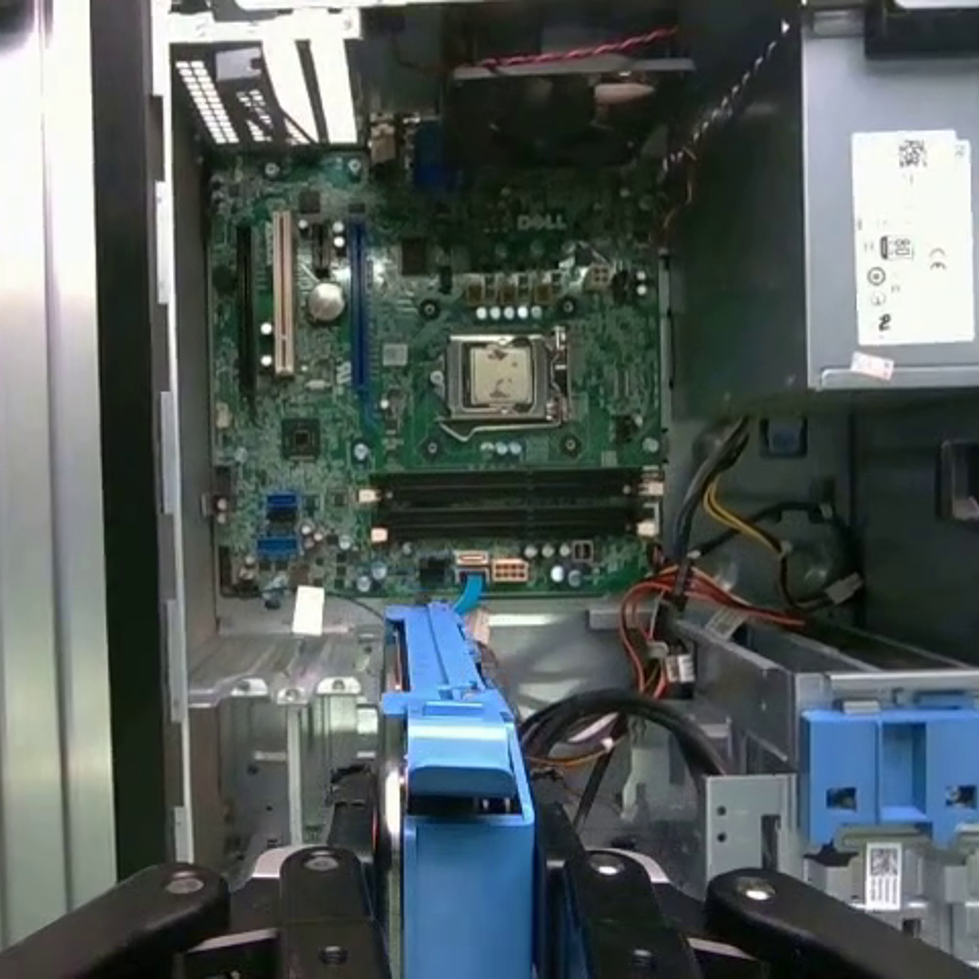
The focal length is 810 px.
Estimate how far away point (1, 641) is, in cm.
46.9
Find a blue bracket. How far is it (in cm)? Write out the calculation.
Location: (935, 774)
Edges: (917, 710), (917, 827)
Size in the image = 827 - 710 = 117 px
Real size ≈ 4.1 cm
Distance from the camera = focal length · real size / size in the image = 810 · 4.1 / 117 = 28.4 cm
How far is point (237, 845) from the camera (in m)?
0.455
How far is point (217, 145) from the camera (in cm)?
42.6
